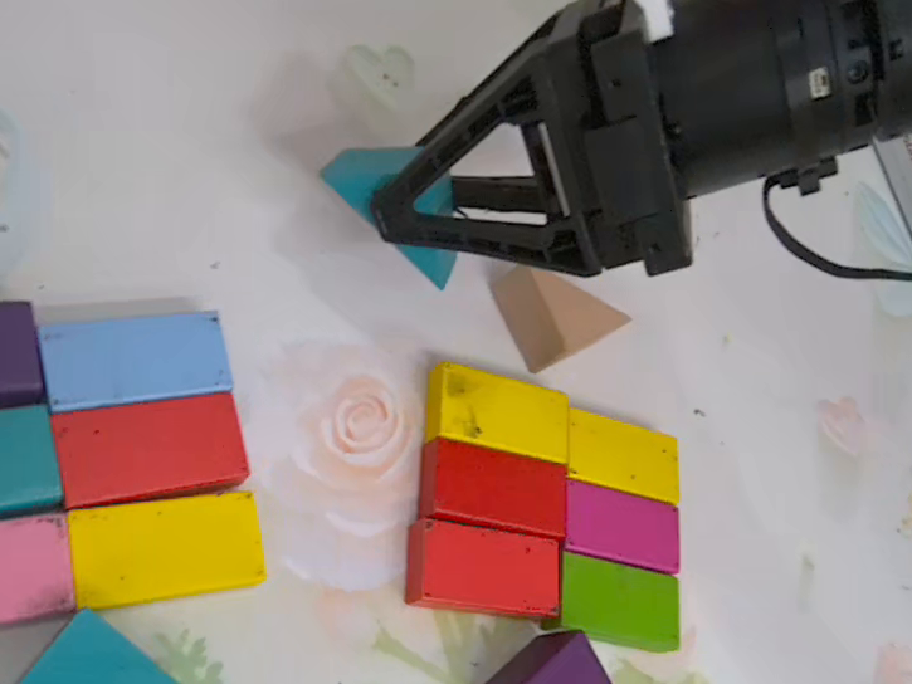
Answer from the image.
- Width across the yellow brick at x=174, y=548, please.
(A) 0.030 m
(B) 0.004 m
(C) 0.015 m
(D) 0.008 m
- A
- How far is the yellow brick at x=174, y=548 from me, looking through this camera?
(A) 0.549 m
(B) 0.274 m
(C) 0.388 m
- B
- What's the overall length of the yellow brick at x=174, y=548?
(A) 0.022 m
(B) 0.014 m
(C) 0.058 m
(D) 0.036 m
- C
- What's nearer the camera in this picture, the teal triangle at x=91, y=674 or the purple triangle at x=551, y=679?
(A) the purple triangle
(B) the teal triangle
- B
